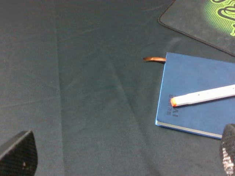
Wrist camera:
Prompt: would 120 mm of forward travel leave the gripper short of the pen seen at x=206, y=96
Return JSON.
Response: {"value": true}

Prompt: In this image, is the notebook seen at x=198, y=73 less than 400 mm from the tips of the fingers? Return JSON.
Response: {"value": true}

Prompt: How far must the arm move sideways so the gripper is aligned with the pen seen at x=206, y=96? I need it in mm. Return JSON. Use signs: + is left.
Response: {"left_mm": -141}

